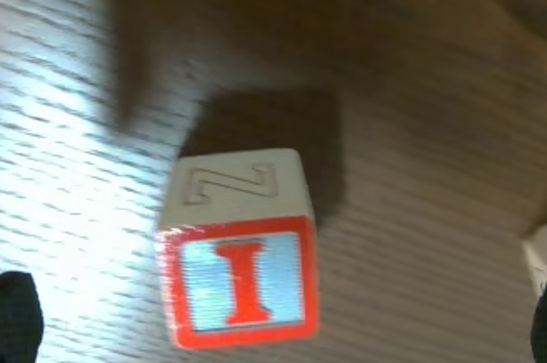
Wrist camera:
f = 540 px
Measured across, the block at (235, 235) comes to 1.2 inches.
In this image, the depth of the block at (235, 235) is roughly 4.0 inches.
